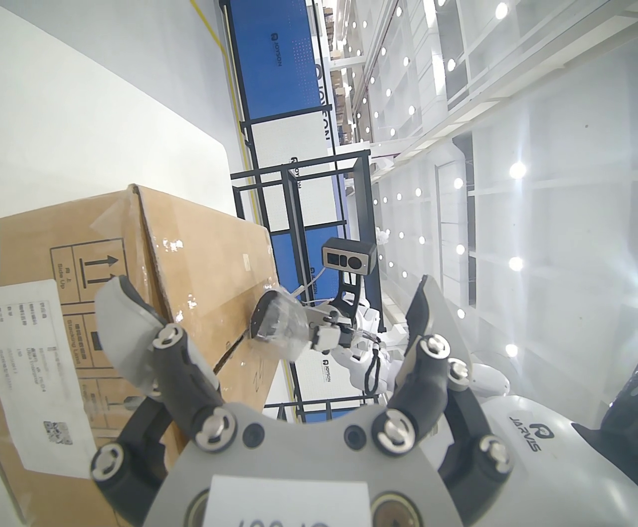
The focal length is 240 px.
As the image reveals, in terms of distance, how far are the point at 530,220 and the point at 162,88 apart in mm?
4781

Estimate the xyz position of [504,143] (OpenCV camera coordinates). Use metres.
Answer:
(3.139, -1.942, 3.531)

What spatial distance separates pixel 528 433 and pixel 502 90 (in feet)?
14.679

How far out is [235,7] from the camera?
8.639 feet

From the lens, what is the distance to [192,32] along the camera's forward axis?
187.7 cm

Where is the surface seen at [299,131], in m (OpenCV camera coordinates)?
(-0.067, -1.698, 2.923)

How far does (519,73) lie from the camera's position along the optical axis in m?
2.710

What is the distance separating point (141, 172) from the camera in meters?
0.346

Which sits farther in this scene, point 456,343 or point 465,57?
point 465,57

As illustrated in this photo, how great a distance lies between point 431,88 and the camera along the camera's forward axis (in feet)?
12.478

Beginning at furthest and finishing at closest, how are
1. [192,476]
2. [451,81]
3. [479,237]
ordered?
1. [479,237]
2. [451,81]
3. [192,476]

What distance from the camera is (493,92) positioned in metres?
3.068

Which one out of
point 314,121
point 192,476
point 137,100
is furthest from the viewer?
point 314,121

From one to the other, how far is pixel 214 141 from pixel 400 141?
497.1 centimetres

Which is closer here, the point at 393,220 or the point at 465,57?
the point at 465,57

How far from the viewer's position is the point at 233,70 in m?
2.821

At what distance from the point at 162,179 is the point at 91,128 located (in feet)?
0.441

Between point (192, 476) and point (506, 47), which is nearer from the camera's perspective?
point (192, 476)

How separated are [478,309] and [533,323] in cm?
93.0

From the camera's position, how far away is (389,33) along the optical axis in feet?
13.457

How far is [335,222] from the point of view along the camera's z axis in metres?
3.145

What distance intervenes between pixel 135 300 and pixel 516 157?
4.976 meters

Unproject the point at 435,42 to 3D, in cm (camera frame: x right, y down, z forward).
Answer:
(206.3, -354.8, 347.7)
